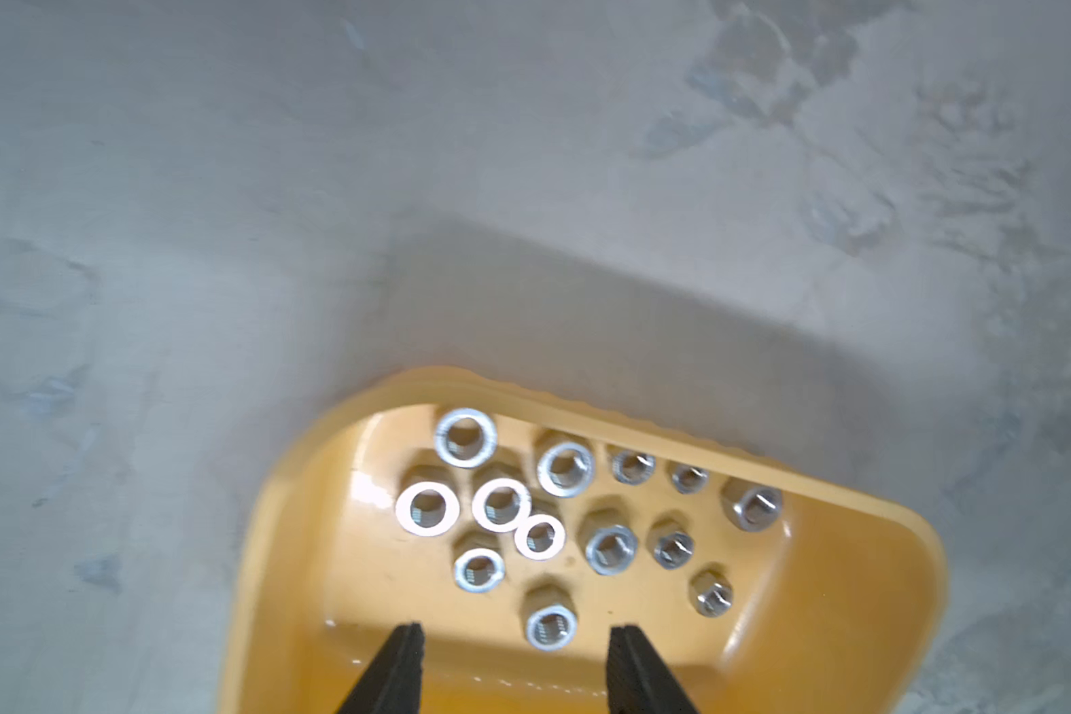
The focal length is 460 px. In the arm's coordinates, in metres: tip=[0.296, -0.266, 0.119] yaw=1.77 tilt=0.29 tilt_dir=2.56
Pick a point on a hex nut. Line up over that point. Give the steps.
Hex nut: pixel (426, 507)
Going straight down, the gripper lands at: (476, 463)
Error right in the image ≈ -0.020 m
Error up in the image ≈ -0.020 m
Image right, in the arm's axes = (cos(yaw), sin(yaw)) = (cos(1.77), sin(1.77)) = (-0.198, 0.980)
Image up, in the arm's axes = (-sin(yaw), cos(yaw)) = (-0.980, -0.198)
Move = error right × image right + error up × image up = -0.020 × (-0.198, 0.980) + (-0.020) × (-0.980, -0.198) = (0.024, -0.016) m
New position = tip + move = (0.296, -0.266) + (0.024, -0.016) = (0.320, -0.282) m
Length of the move = √(0.024² + (-0.016)²) = 0.029 m
Lined up before moving (within 0.02 m)? 0.029 ≥ 0.02, so no
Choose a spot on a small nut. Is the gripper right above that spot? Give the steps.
Small nut: pixel (607, 532)
Going straight down, the gripper lands at: (476, 463)
Error right in the image ≈ 0.055 m
Error up in the image ≈ -0.035 m
Image right, in the arm's axes = (cos(yaw), sin(yaw)) = (cos(1.77), sin(1.77)) = (-0.198, 0.980)
Image up, in the arm's axes = (-sin(yaw), cos(yaw)) = (-0.980, -0.198)
Move = error right × image right + error up × image up = 0.055 × (-0.198, 0.980) + (-0.035) × (-0.980, -0.198) = (0.023, 0.061) m
New position = tip + move = (0.296, -0.266) + (0.023, 0.061) = (0.319, -0.205) m
Length of the move = √(0.023² + 0.061²) = 0.065 m
Lined up (within 0.02 m)? 0.065 ≥ 0.02, so no
